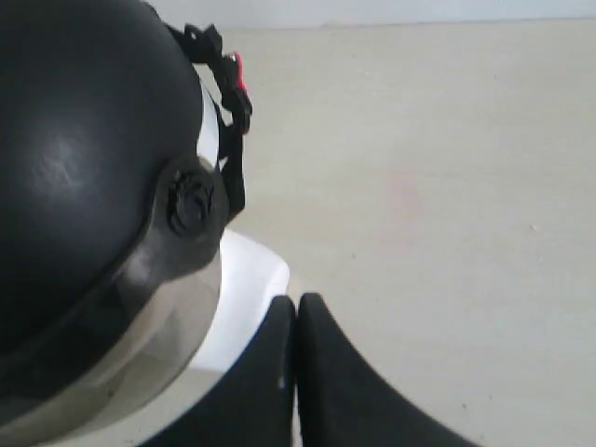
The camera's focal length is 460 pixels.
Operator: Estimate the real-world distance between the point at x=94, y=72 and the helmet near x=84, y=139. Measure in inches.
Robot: 1.2 in
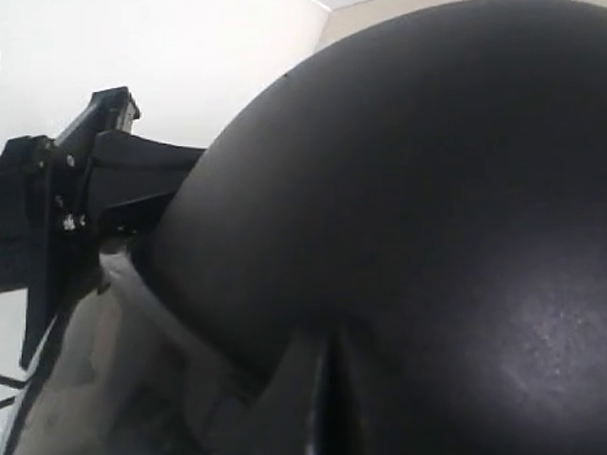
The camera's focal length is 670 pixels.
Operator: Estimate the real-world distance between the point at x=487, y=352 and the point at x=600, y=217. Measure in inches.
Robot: 1.1 in
